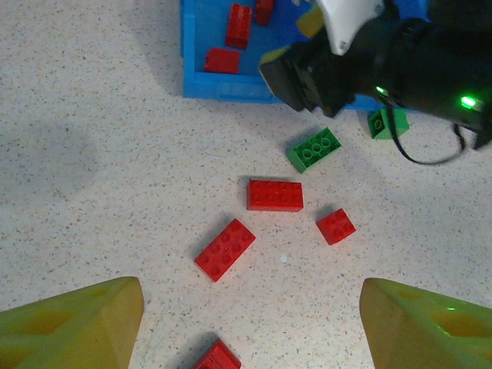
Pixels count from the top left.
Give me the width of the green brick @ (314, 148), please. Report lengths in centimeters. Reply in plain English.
A grasp on the green brick @ (314, 148) requires a jaw opening of about 3.1 centimeters.

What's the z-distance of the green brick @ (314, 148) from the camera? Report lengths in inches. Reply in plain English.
The z-distance from the camera to the green brick @ (314, 148) is 15.2 inches.

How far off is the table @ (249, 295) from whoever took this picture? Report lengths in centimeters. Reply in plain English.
Measured from the camera, the table @ (249, 295) is 32.0 centimeters away.

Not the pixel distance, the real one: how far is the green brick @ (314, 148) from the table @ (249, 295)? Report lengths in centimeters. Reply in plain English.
A straight line from the green brick @ (314, 148) to the table @ (249, 295) would be 19.7 centimeters long.

